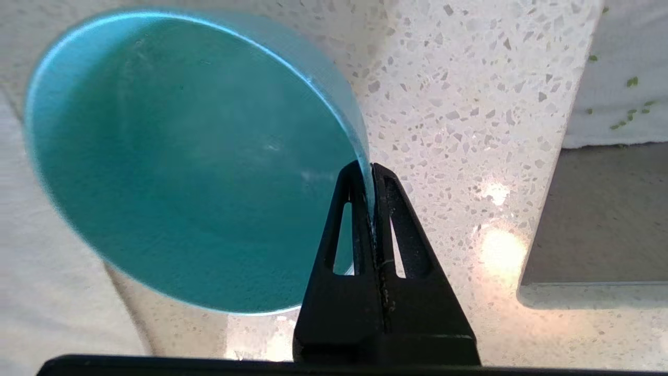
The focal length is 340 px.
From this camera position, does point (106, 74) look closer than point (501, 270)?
Yes

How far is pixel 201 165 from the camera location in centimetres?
17.1

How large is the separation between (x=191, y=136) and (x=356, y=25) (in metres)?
0.093

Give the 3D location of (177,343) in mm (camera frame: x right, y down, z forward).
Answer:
(-120, 116, 252)

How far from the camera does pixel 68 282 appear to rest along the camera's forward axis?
208mm

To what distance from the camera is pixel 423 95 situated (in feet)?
0.505

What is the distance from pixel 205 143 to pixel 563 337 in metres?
0.262

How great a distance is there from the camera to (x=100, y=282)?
0.694 ft

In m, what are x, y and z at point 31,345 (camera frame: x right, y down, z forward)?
(-0.217, 0.111, 0.239)

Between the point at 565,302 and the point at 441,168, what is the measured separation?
13.4cm

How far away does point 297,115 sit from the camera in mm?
156

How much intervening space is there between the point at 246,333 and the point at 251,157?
0.143m

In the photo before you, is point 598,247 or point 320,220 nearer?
point 320,220

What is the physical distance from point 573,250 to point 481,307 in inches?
3.30

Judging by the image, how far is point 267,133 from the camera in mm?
164

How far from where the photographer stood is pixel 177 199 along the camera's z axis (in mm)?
174

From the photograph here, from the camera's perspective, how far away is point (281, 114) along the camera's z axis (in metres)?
0.157

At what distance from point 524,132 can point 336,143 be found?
9.1cm

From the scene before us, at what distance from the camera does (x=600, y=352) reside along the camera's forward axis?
0.776 feet

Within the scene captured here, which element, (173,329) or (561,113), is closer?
(561,113)

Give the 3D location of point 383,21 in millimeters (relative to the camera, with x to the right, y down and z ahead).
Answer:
(20, -70, 139)
